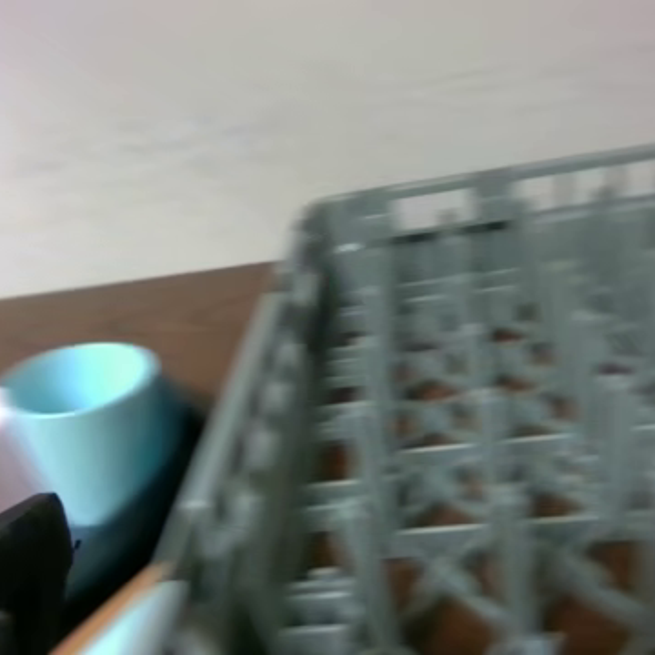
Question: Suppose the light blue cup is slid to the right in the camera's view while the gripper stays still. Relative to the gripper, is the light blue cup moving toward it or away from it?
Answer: toward it

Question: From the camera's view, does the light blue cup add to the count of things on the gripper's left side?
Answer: yes

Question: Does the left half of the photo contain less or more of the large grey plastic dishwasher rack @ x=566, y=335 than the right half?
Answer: less

